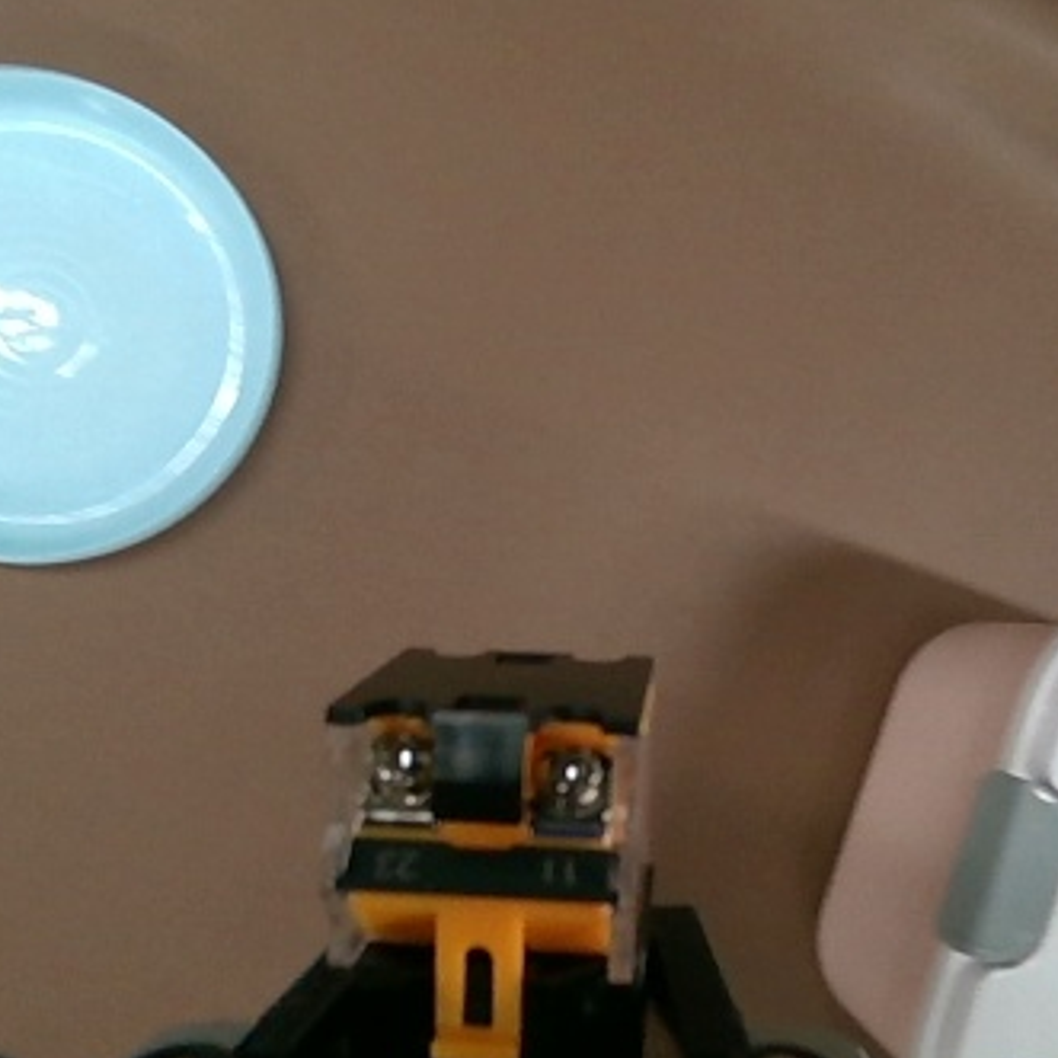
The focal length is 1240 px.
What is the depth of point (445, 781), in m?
0.128
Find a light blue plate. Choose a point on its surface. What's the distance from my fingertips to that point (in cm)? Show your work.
Where the fingertips would meet: at (523, 1012), depth ≈ 16.4 cm
Light blue plate: at (11, 292), depth ≈ 47.3 cm
Forward = object depth − fingertip depth = 47.3 − 16.4 = 30.9 cm
Right of the fingertips ≈ -21.6 cm
Down from the fingertips ≈ -15.9 cm
Straight-line distance = √(forward² + right² + down²) = √(30.9² + (-21.6)² + (-15.9)²) = 40.9 cm
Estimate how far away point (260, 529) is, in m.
0.507
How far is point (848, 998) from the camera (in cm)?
54.9
